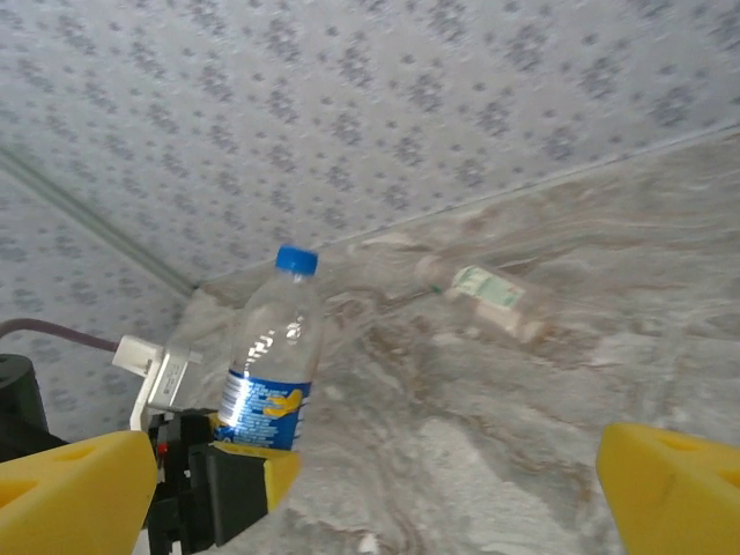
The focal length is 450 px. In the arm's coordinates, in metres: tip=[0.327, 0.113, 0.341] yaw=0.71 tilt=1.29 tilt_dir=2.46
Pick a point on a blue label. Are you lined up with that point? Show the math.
Blue label: at (260, 413)
Going straight down, the gripper lands: below the picture
Gap right in the picture ≈ -0.168 m
Gap up in the picture ≈ 0.115 m
Picture right, in the arm's axes = (cos(yaw), sin(yaw)) = (cos(0.71), sin(0.71)) = (0.758, 0.652)
Picture up, in the arm's axes = (-sin(yaw), cos(yaw)) = (-0.652, 0.758)
Move = gap right × picture right + gap up × picture up = -0.168 × (0.758, 0.652) + 0.115 × (-0.652, 0.758) = (-0.202, -0.022) m
New position = tip + move = (0.327, 0.113) + (-0.202, -0.022) = (0.125, 0.091) m
Distance to move = √((-0.202)² + (-0.022)²) = 0.203 m
Lined up (within 0.02 m)? 0.203 ≥ 0.02, so no
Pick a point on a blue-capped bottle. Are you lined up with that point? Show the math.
Blue-capped bottle: at (279, 332)
Going straight down, the gripper lands: below the picture
Gap right in the picture ≈ -0.136 m
Gap up in the picture ≈ 0.155 m
Picture right, in the arm's axes = (cos(yaw), sin(yaw)) = (cos(0.71), sin(0.71)) = (0.758, 0.652)
Picture up, in the arm's axes = (-sin(yaw), cos(yaw)) = (-0.652, 0.758)
Move = gap right × picture right + gap up × picture up = -0.136 × (0.758, 0.652) + 0.155 × (-0.652, 0.758) = (-0.204, 0.029) m
New position = tip + move = (0.327, 0.113) + (-0.204, 0.029) = (0.123, 0.142) m
Distance to move = √((-0.204)² + 0.029²) = 0.206 m
Lined up (within 0.02 m)? 0.206 ≥ 0.02, so no
